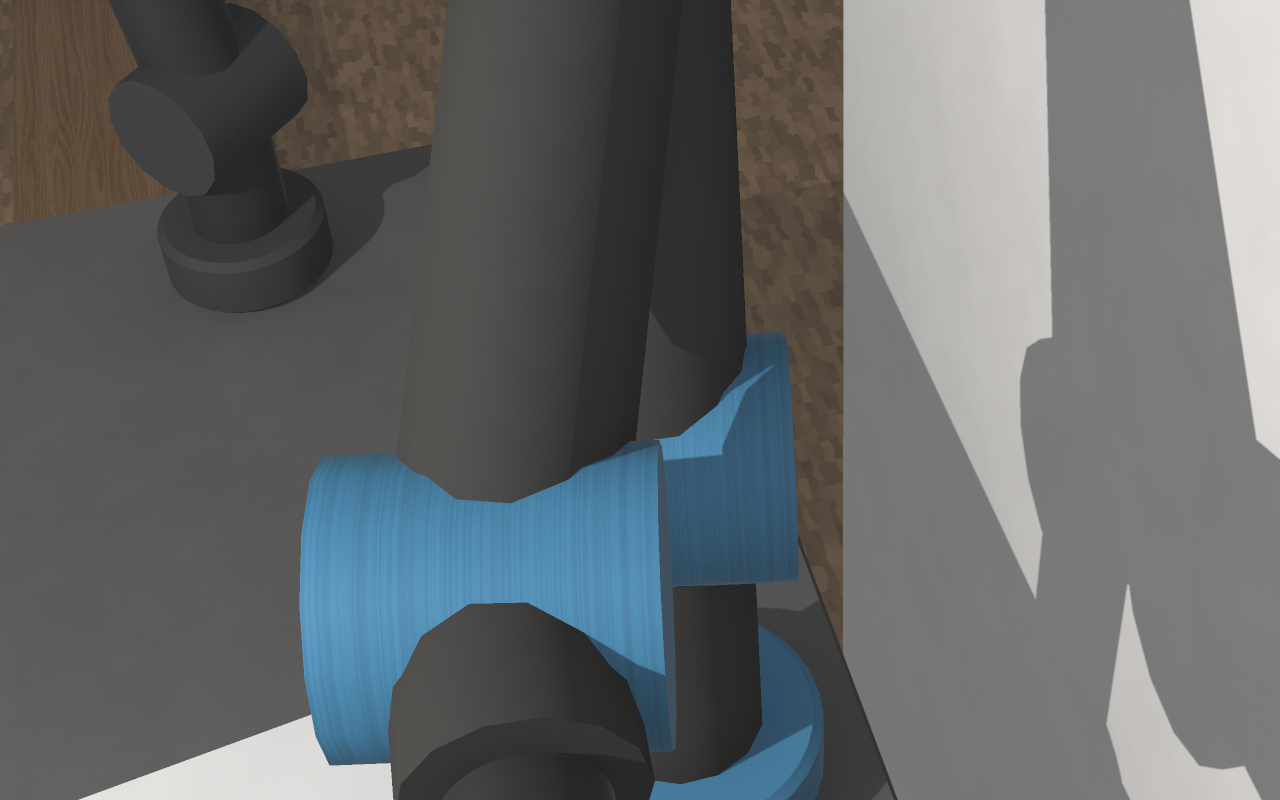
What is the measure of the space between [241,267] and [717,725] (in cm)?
40.6

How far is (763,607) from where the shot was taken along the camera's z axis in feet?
3.057

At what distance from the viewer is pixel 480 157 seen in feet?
1.903

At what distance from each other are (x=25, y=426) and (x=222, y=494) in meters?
0.121

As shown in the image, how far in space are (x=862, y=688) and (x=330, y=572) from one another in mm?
1059

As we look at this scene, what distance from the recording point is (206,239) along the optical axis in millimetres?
1087

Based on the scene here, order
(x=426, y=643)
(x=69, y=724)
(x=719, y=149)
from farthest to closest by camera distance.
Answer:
(x=69, y=724)
(x=719, y=149)
(x=426, y=643)

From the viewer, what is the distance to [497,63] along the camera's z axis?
0.581 metres

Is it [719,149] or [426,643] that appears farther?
[719,149]

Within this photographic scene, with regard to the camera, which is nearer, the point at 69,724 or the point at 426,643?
the point at 426,643

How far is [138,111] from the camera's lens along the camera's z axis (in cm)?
102.3

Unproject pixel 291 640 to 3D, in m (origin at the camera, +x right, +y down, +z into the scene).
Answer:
(-0.157, 0.108, 0.937)

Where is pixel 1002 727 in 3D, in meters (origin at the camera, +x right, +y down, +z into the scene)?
(0.206, 0.186, 1.179)

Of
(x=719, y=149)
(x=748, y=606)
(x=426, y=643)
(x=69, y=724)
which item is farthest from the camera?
(x=69, y=724)

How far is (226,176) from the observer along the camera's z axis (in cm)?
105.2

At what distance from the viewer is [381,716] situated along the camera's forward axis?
566mm

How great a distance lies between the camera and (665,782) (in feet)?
2.710

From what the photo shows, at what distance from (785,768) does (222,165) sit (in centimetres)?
42.1

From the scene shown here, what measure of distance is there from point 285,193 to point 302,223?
0.022m

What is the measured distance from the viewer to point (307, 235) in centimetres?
108.8

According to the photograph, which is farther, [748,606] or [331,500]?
[748,606]

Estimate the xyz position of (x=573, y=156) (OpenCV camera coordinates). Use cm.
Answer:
(-1.8, -6.8, 57.7)

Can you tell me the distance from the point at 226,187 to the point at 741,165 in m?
1.245
